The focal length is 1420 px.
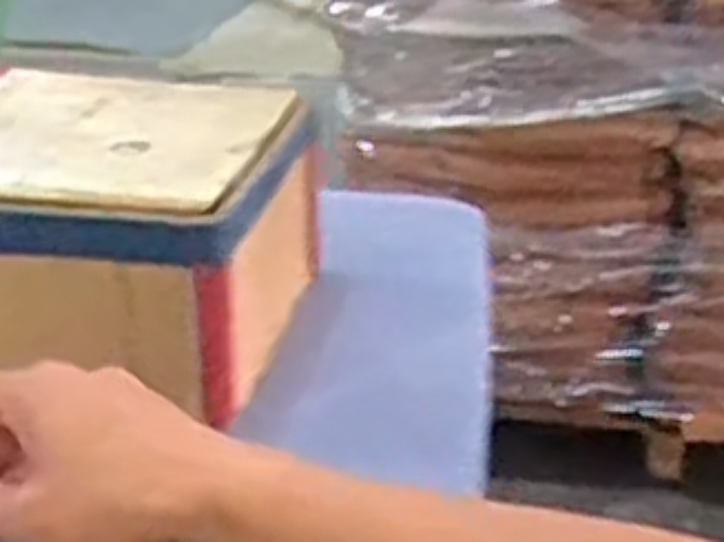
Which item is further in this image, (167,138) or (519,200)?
(519,200)

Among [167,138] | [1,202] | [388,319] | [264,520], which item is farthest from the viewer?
[388,319]

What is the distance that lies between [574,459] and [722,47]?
644 millimetres

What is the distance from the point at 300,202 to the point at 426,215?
0.577ft

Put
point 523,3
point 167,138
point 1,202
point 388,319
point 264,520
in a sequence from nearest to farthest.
point 264,520, point 1,202, point 167,138, point 388,319, point 523,3

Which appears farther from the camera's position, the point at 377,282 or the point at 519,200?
the point at 519,200

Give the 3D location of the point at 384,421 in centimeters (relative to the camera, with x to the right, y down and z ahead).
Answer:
(1.4, 9.2, 86.5)

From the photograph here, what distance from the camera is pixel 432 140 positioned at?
1.914m

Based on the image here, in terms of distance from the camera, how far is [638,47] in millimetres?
1832

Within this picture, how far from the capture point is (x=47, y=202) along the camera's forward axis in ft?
2.371

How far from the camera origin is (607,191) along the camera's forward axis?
1.895m

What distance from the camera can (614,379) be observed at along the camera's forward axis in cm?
197.0

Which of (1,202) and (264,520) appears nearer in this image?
(264,520)

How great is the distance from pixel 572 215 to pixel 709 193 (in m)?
0.184

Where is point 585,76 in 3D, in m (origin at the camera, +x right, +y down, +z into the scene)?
(0.295, -0.257, 1.866)

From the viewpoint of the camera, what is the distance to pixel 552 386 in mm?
2004

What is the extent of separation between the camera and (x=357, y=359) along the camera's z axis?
895 millimetres

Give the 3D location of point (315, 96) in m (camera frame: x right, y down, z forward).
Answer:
(-0.064, -0.241, 1.955)

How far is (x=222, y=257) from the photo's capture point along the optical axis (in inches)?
28.38

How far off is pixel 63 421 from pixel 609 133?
1.463m

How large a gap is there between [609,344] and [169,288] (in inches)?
51.40

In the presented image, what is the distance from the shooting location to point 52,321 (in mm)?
740

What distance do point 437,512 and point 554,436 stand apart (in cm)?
164.2
